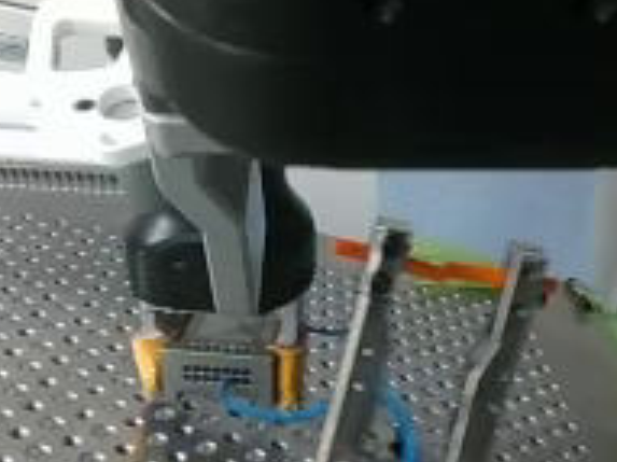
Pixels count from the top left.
[request] Tell me the distance between the camera and pixel [130, 263]. (Unit: inches)
[reply] The z-distance from the camera to pixel [130, 263] is 14.6 inches.
[request] Work out how far the held connector at [224, 369] is from the camera's viewpoint. (Unit: inches)
[reply] The distance between the lens and the held connector at [224, 369] is 15.4 inches.
[request] How far off is pixel [134, 453] from pixel [8, 421]? (Unit: inches)
[reply] Taking depth into account, pixel [8, 421] and pixel [134, 453] are 2.0 inches apart.
[request] Depth estimate for pixel [92, 1], please. (Unit: inches)
[reply] Pixel [92, 1] has a depth from the camera of 11.6 inches.
[request] If I drew a straight line from the held connector at [224, 369] to pixel [541, 441], how long would it be? (Unit: inches)
[reply] The distance from the held connector at [224, 369] to pixel [541, 441] is 6.3 inches.
[request] In this picture, how far from the camera is pixel [541, 441]? (Unit: inches)
[reply] The depth of pixel [541, 441] is 17.8 inches.
